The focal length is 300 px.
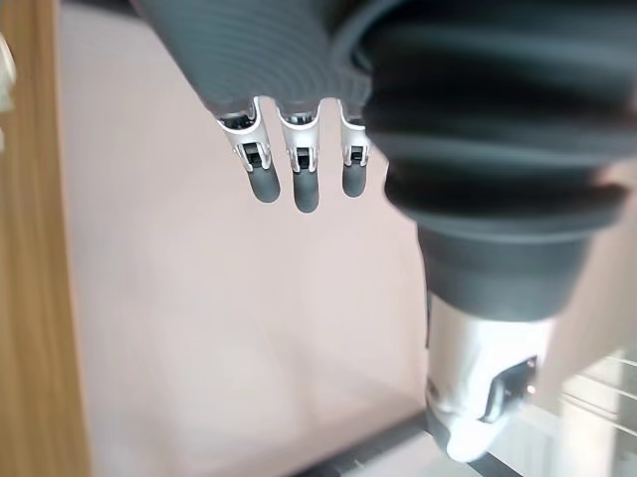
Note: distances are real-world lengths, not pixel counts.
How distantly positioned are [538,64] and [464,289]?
0.156 ft

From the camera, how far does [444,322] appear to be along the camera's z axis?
0.08m

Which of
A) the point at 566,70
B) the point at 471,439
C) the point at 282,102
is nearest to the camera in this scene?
the point at 566,70

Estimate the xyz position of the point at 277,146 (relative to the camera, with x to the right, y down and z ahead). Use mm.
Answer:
(-61, -122, 367)

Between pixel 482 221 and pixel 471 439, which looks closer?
pixel 482 221

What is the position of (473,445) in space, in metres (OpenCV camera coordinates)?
(0.051, 0.070, 0.105)

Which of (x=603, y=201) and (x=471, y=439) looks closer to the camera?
(x=603, y=201)

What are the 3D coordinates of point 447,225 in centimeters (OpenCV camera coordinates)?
(2.5, -0.5, 6.3)

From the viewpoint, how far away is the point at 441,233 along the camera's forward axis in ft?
0.22

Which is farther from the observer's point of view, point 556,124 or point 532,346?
point 532,346

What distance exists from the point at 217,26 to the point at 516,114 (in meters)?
0.05

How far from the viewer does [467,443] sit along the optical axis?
104mm

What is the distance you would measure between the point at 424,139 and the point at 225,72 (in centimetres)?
4.3

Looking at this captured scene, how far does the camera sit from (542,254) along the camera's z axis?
0.06m

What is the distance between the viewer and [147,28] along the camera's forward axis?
0.27 m

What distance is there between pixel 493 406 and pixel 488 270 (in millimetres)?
47

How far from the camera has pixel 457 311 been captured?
0.255ft

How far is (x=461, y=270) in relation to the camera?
7.1cm

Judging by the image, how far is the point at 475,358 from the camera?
0.260 ft

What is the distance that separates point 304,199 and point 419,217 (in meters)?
0.08

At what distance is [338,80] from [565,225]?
52 mm

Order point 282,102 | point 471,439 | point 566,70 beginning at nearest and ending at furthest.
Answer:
point 566,70
point 282,102
point 471,439

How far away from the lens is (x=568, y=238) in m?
0.06
